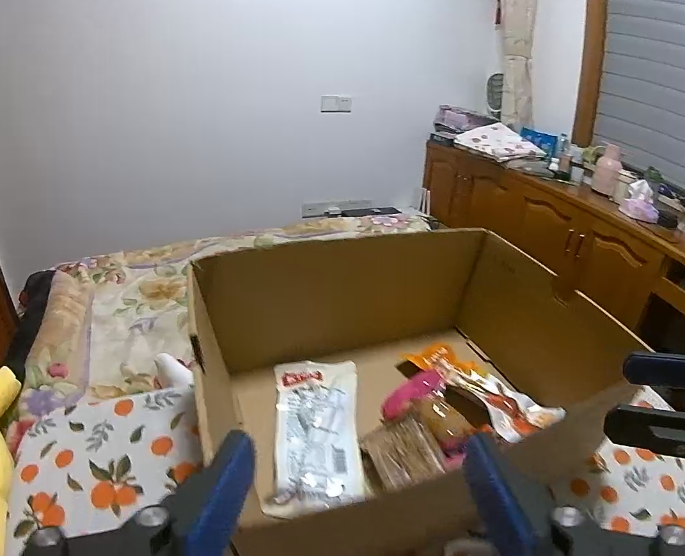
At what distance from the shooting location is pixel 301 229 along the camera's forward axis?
4.635 feet

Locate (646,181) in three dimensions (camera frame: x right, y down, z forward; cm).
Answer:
(125.2, -46.4, 125.0)

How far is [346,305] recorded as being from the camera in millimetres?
380

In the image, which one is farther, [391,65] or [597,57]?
[391,65]

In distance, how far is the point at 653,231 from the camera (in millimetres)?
1069

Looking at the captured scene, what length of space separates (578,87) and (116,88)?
2.219 meters

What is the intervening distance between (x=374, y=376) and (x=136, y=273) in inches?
39.10

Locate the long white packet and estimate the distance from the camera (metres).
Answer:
[315, 431], 0.282 metres

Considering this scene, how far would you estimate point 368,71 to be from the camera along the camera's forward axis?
6.321ft

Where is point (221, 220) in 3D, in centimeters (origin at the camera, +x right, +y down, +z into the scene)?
(-64.4, -31.8, 202.7)

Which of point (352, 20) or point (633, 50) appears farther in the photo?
point (352, 20)

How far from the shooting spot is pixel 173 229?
193.5 centimetres

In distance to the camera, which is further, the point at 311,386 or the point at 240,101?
the point at 240,101

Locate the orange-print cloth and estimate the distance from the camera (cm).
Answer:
(109, 474), 24.7 cm

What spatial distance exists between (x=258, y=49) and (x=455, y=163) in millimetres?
1193

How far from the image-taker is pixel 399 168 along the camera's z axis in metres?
2.289

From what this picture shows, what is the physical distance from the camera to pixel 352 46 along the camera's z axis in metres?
1.824

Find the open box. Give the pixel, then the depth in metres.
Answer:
[352,525], 0.144 metres

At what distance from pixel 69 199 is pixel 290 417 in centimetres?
194.4

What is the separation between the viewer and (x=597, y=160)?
1507mm
